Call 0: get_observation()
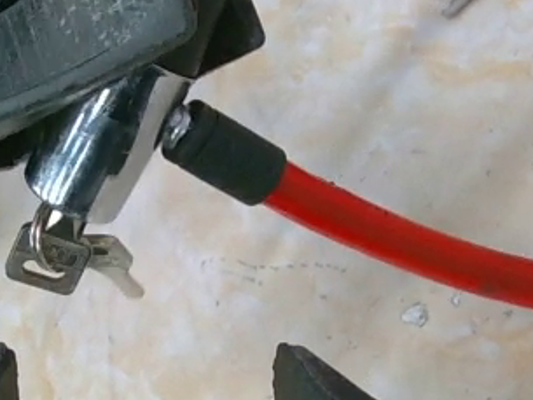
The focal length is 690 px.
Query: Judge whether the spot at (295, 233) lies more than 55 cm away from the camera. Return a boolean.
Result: false
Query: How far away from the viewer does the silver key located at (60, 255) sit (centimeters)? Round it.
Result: 15
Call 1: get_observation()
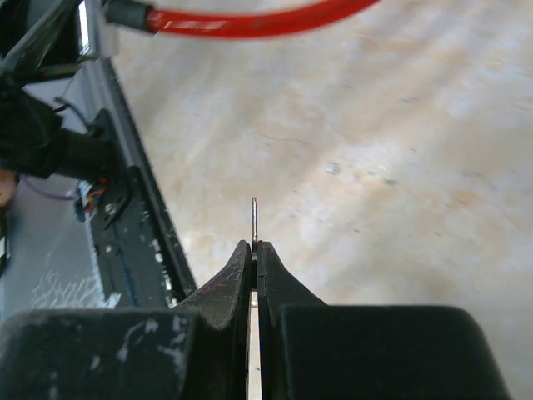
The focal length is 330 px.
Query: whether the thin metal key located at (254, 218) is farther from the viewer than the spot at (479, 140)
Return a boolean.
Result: true
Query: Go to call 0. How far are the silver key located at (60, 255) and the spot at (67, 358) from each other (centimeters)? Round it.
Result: 19
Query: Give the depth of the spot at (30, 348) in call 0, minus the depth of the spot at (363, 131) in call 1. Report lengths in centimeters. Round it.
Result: 11
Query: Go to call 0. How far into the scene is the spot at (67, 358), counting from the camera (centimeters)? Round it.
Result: 32
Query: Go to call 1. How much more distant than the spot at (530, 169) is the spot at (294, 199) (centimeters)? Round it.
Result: 9
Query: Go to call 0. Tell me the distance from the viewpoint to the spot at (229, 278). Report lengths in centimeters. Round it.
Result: 29
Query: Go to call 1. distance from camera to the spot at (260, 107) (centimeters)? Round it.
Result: 29
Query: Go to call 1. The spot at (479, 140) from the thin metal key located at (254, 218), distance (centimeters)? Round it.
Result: 16
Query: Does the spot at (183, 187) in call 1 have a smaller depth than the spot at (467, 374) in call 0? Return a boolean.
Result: false
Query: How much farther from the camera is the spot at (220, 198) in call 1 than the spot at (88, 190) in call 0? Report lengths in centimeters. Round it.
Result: 16
